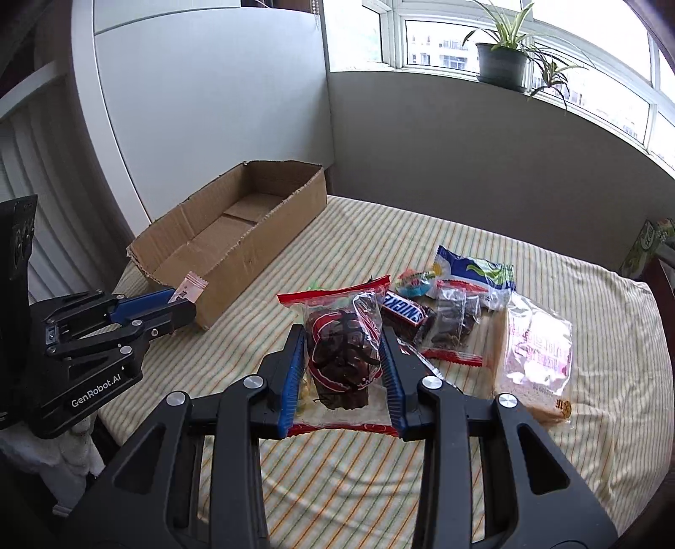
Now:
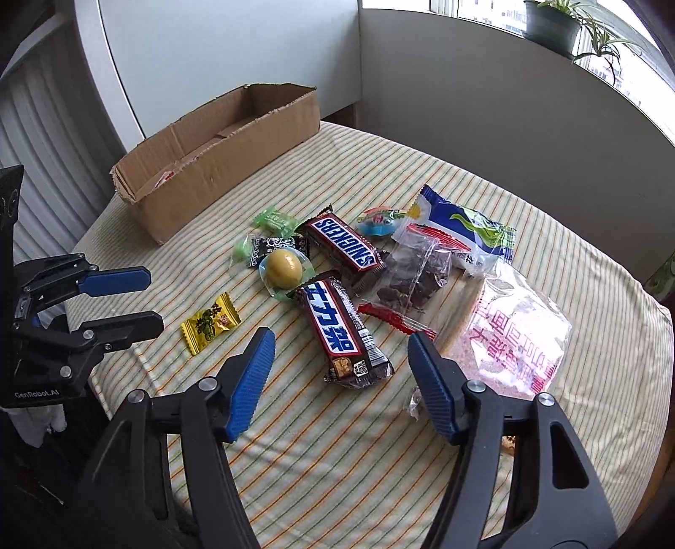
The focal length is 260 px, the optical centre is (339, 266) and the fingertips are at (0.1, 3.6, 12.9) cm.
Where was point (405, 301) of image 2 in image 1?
[456, 341]
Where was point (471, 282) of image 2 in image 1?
[494, 314]
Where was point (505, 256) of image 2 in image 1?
[511, 288]
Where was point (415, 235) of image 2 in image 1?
[449, 290]
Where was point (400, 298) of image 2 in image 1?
[452, 340]
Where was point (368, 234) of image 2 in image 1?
[410, 296]
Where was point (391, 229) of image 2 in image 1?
[426, 288]
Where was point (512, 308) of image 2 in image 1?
[530, 324]
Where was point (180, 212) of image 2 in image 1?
[224, 297]
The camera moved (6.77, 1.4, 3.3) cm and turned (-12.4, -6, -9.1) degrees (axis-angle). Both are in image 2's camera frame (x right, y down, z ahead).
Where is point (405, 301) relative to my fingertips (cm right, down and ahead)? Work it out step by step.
Match in image 1: (456, 341)
Lens distortion: too large to triangulate
Depth ≈ 16.3 cm
Right of the camera ≈ 4.3 cm
Down from the camera ≈ 2.2 cm
Offset = (right, down, depth) - fingertips = (4.3, 2.2, 16.3) - (0.1, 3.6, 12.9) = (4.2, -1.4, 3.4) cm
Between the fingers? no
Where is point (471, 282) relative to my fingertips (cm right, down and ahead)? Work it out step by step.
Match in image 1: (494, 314)
Lens distortion: too large to triangulate
Depth ≈ 16.4 cm
Right of the camera ≈ 9.2 cm
Down from the camera ≈ 1.1 cm
Offset = (right, down, depth) - fingertips = (9.2, 1.1, 16.4) - (0.1, 3.6, 12.9) = (9.1, -2.5, 3.5) cm
Between the fingers? no
